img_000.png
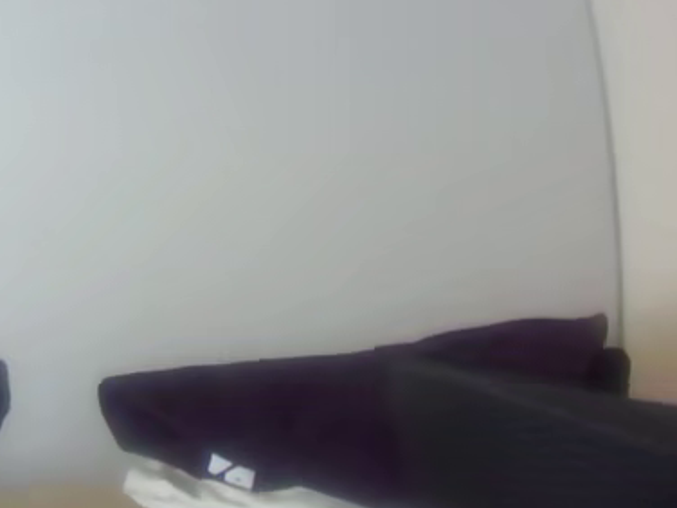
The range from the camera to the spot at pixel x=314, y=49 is 70.8 centimetres.
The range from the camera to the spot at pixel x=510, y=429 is 7.7 centimetres.
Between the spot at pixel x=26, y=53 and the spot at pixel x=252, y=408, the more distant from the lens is the spot at pixel x=26, y=53.
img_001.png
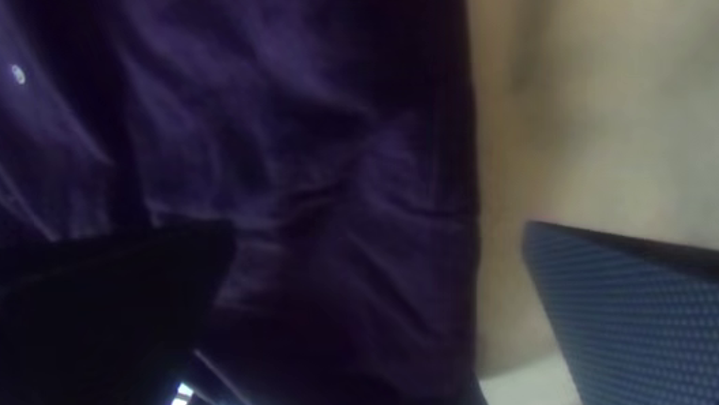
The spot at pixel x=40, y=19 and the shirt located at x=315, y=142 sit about 11.5 centimetres from each other.
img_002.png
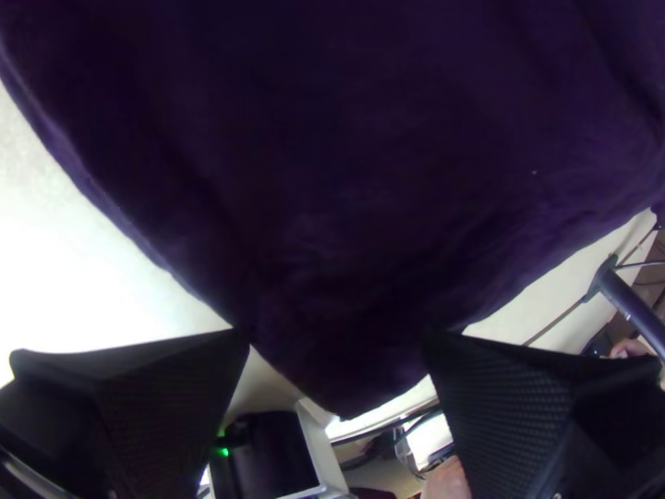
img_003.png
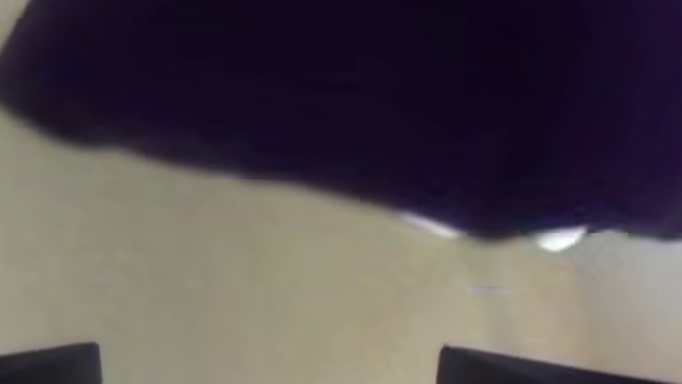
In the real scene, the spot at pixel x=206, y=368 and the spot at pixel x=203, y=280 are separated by 4.5 centimetres, point to point.
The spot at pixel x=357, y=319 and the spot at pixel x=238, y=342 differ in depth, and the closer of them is the spot at pixel x=238, y=342.
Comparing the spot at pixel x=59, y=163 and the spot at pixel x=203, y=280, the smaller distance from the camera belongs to the spot at pixel x=59, y=163.
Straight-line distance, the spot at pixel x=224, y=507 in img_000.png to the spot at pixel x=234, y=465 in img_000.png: 2.7 centimetres.
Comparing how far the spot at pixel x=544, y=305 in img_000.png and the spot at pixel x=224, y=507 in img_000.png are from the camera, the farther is the spot at pixel x=544, y=305 in img_000.png.
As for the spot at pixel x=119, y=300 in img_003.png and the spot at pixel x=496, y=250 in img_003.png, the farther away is the spot at pixel x=496, y=250 in img_003.png.
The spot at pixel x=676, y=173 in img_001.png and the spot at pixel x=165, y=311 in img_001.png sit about 14.1 centimetres from each other.
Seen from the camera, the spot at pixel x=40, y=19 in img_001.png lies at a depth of 13.2 centimetres.
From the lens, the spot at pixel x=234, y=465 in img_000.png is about 35.3 centimetres away.
